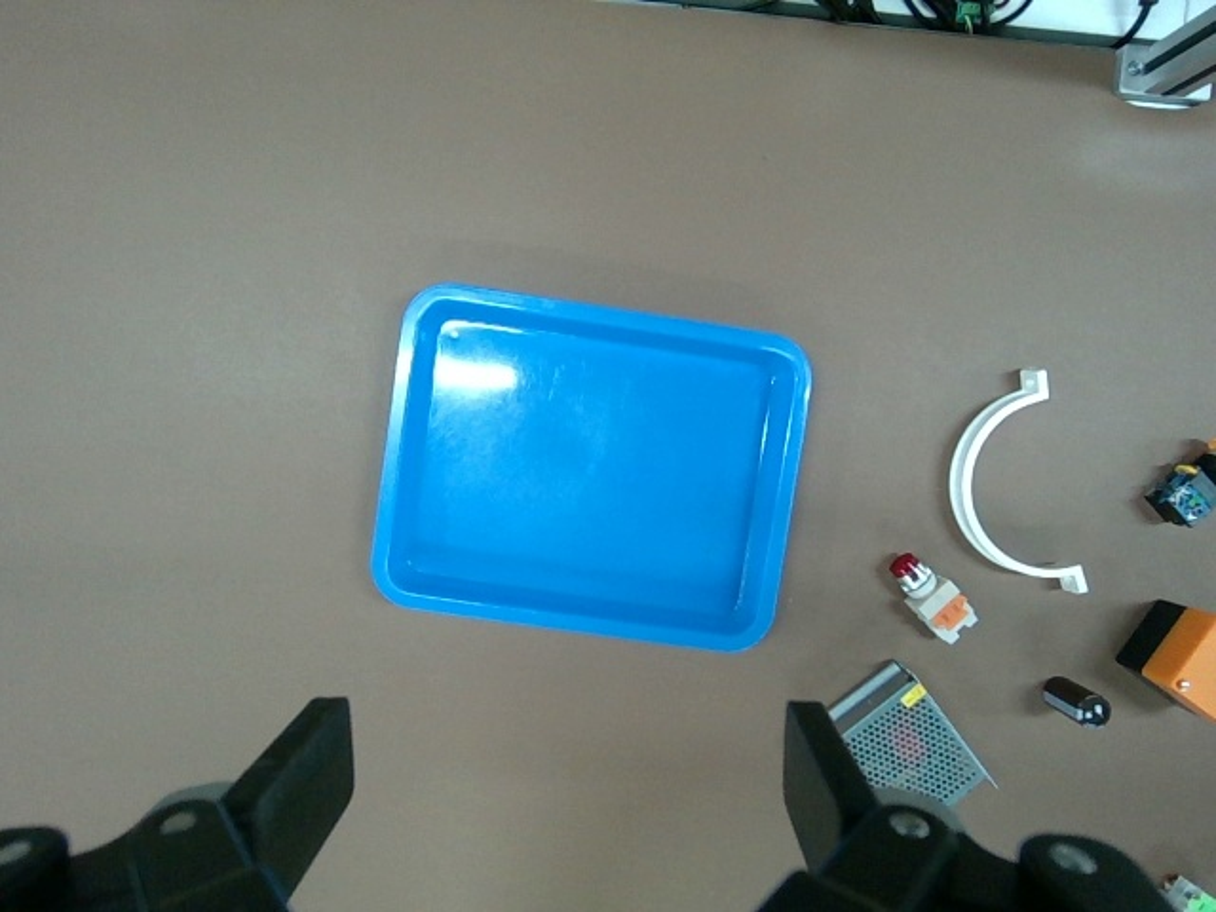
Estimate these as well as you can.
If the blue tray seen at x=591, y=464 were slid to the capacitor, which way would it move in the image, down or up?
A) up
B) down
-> B)
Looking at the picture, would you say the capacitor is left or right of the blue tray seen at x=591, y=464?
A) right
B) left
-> A)
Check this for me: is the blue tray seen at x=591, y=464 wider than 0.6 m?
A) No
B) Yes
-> A)
